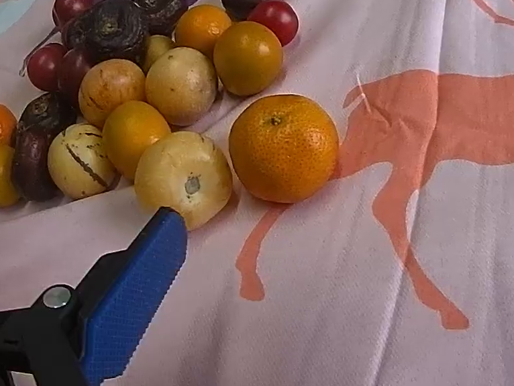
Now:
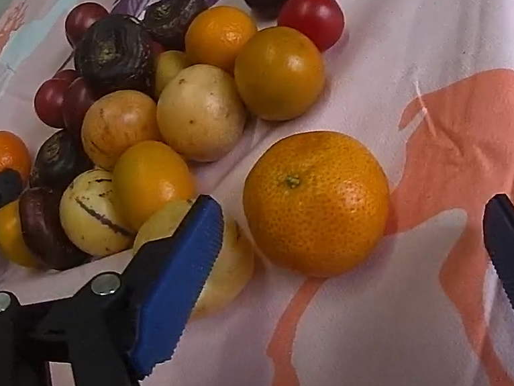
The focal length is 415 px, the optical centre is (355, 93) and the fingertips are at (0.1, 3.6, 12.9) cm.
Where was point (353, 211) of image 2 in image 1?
[315, 146]
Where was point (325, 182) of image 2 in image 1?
[299, 123]
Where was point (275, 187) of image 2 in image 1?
[261, 124]
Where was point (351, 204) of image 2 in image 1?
[314, 140]
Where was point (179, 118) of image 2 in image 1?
[163, 86]
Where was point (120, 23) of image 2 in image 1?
[124, 4]
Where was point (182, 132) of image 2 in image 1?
[164, 97]
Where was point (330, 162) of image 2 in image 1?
[302, 110]
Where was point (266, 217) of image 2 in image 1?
[252, 146]
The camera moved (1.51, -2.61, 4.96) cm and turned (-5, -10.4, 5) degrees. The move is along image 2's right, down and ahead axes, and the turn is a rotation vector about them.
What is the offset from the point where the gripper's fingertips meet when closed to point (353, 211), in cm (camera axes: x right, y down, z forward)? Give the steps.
Same point in image 1: (315, 146)
Lens distortion: small
Without the rotation = (315, 146) rotated by (5, 10.4, -5) degrees = (394, 109)
Shift in y = 109 - 211 = -102 px
Pixels from centre = 109 - 93 = 16 px
Depth = (focal length · move down - pixels from centre · move ahead) / shift = (415 · (-2.61) - 16 · 4.96) / (-102) = (-1083.15 - 79.36) / (-102) = -1162.51 / (-102) = 11.4 cm
Right of the camera = (x - centre x) · depth / focal length = (353 - 355) · 11.4 / 415 = -0.1 cm
Down from the camera = (y - centre y) · depth / focal length = (211 - 93) · 11.4 / 415 = 3.2 cm
Offset = (right, down, depth) - fingertips = (-0.1, 3.2, 11.4) - (0.1, 3.6, 12.9) = (-0.2, -0.4, -1.5) cm
Between the fingers? yes
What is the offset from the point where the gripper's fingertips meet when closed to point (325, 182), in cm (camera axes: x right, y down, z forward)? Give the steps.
Same point in image 1: (299, 123)
Lens distortion: small
Without the rotation = (299, 123) rotated by (5, 10.4, -5) degrees = (376, 88)
Shift in y = 88 - 182 = -94 px
Pixels from centre = 88 - 93 = -5 px
Depth = (focal length · move down - pixels from centre · move ahead) / shift = (415 · (-2.61) - (-5) · 4.96) / (-94) = (-1083.15 - (-24.8)) / (-94) = -1058.35 / (-94) = 11.3 cm
Right of the camera = (x - centre x) · depth / focal length = (325 - 355) · 11.3 / 415 = -0.8 cm
Down from the camera = (y - centre y) · depth / focal length = (182 - 93) · 11.3 / 415 = 2.4 cm
Offset = (right, down, depth) - fingertips = (-0.8, 2.4, 11.3) - (0.1, 3.6, 12.9) = (-0.9, -1.2, -1.6) cm
Between the fingers? maybe
